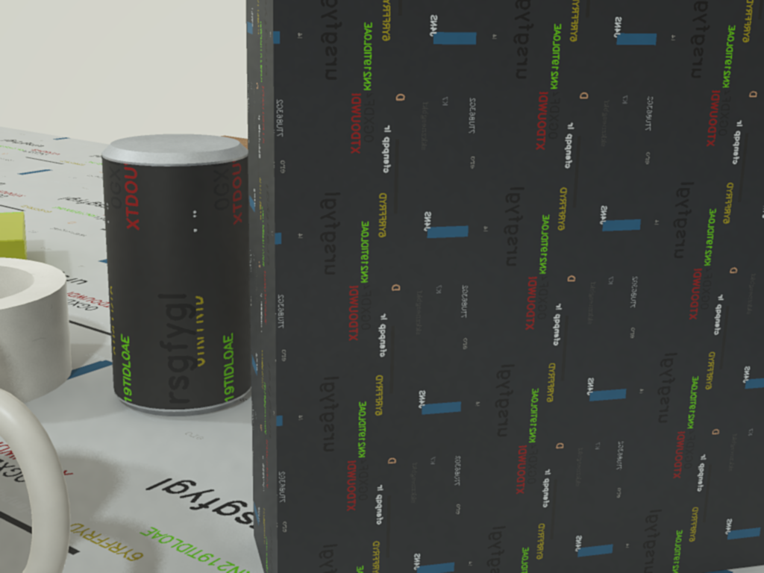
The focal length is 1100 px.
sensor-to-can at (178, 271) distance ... 48 centimeters
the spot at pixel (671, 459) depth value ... 36 centimeters
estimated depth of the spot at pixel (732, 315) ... 36 centimeters
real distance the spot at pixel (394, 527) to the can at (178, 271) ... 19 centimeters
